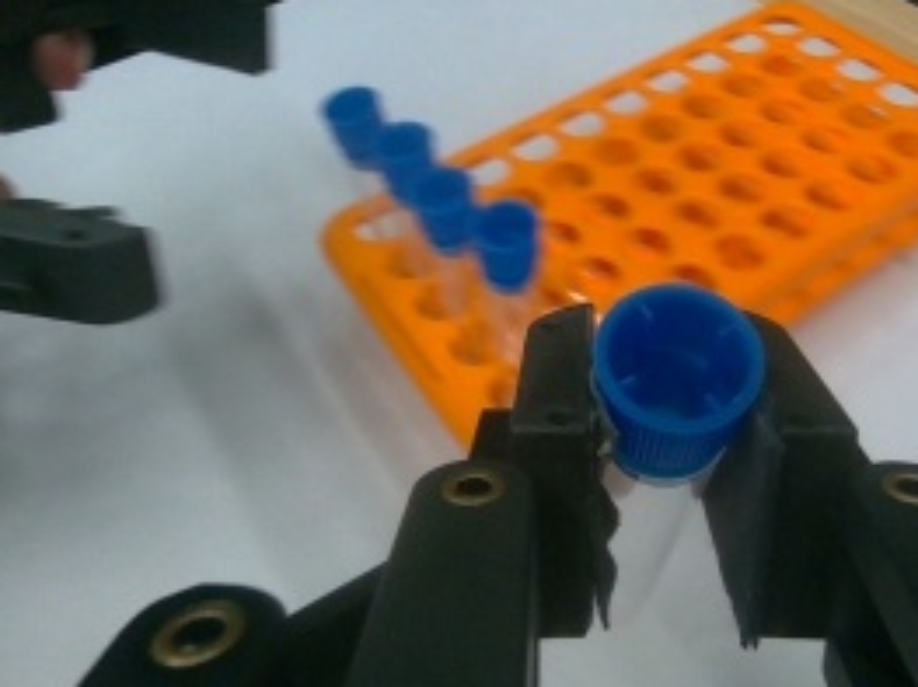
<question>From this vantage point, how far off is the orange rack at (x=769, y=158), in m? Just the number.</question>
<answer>0.287</answer>
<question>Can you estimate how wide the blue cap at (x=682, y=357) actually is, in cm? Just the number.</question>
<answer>1.7</answer>
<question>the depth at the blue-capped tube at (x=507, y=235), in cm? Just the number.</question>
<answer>17.1</answer>
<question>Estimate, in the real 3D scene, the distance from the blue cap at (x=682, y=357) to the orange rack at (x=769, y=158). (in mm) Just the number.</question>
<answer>219</answer>
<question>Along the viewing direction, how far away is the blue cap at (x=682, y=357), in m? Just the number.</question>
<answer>0.088</answer>
